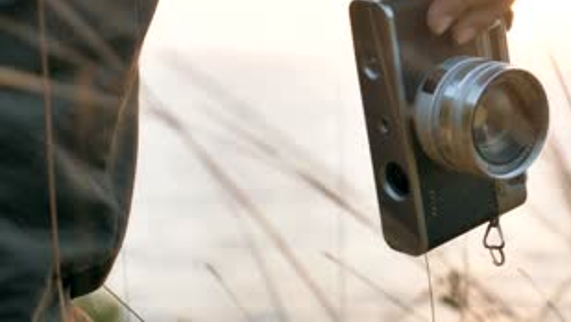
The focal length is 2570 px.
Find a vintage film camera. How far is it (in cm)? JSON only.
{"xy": [442, 119], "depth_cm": 123.0}
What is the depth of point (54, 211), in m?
1.03
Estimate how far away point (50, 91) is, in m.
1.03
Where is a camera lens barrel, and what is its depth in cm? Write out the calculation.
Location: (481, 117)
Opposite edges: (416, 99), (546, 136)
Apparent size = √((546 - 416)² + (136 - 99)²) = 135 px
Real size ≈ 6.6 cm
Depth = focal length × real size / apparent size = 2570 × 6.6 / 135 = 125.6 cm
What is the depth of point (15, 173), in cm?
102.8
